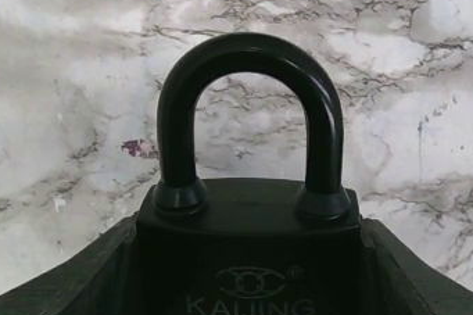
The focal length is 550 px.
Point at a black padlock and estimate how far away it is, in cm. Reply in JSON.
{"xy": [250, 260], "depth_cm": 12.2}
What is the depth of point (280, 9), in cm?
30.7
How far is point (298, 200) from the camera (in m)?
0.13
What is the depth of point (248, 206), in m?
0.13
